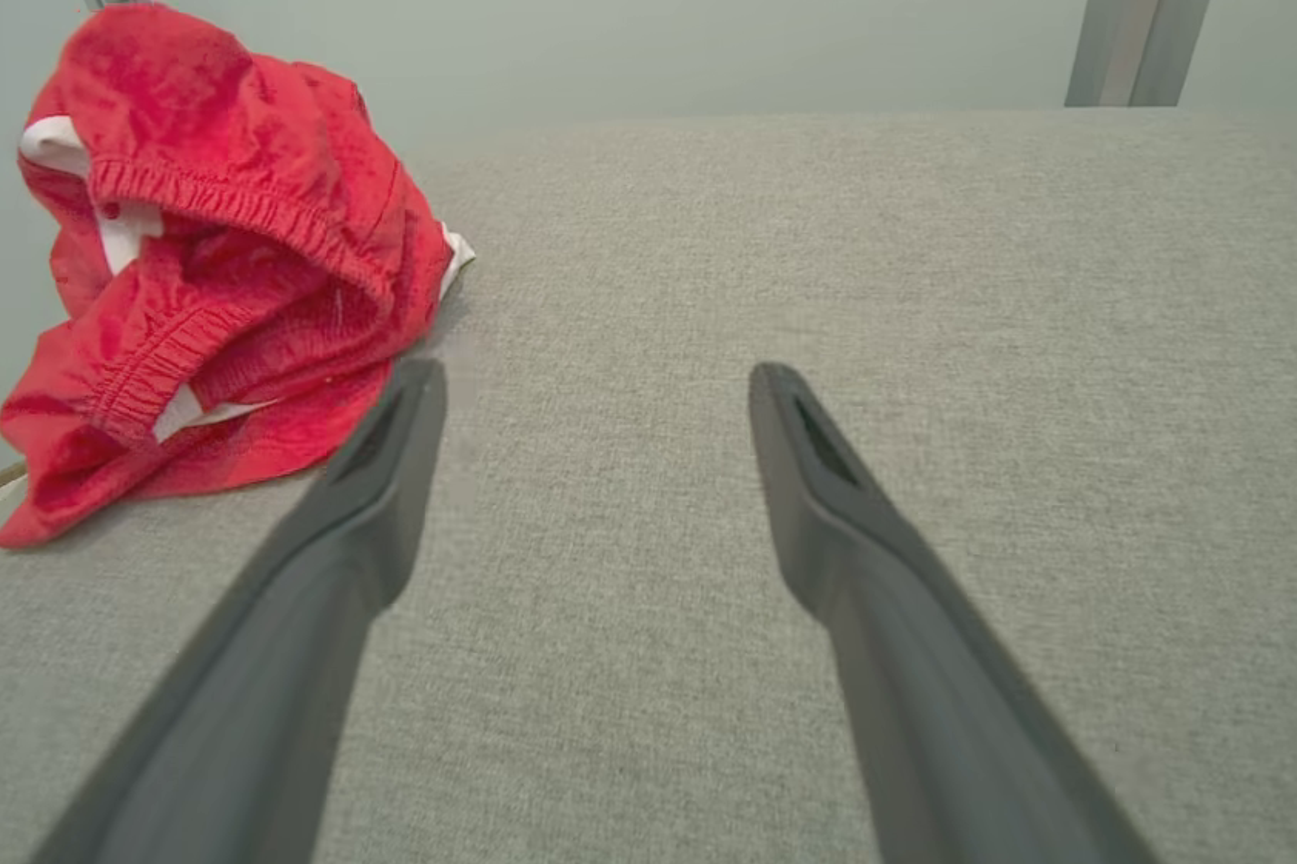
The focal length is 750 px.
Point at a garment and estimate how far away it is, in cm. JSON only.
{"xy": [261, 259], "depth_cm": 26.8}
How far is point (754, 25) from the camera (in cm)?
71.5
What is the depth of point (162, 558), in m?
0.251
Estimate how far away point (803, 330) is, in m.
0.283
